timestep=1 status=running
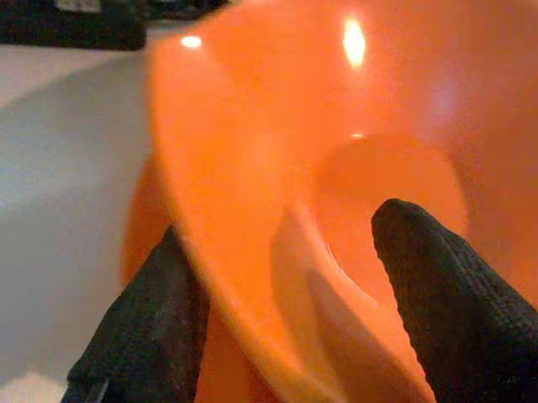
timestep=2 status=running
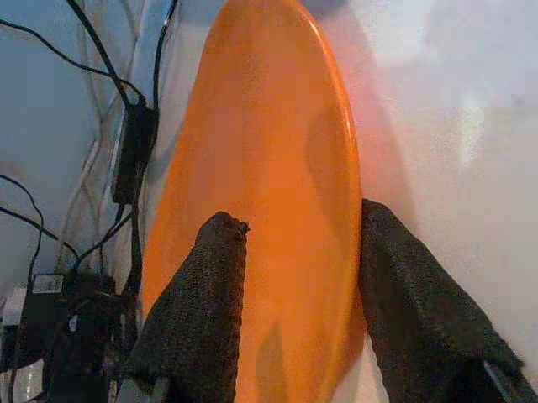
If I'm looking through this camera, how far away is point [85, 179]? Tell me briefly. 48.0 cm from the camera.
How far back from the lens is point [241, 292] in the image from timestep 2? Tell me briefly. About 8.4 cm from the camera.
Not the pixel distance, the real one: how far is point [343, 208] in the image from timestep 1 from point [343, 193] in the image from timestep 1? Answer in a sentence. My estimate is 0.8 cm.
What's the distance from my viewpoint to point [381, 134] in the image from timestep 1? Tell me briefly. Maybe 17.4 cm.
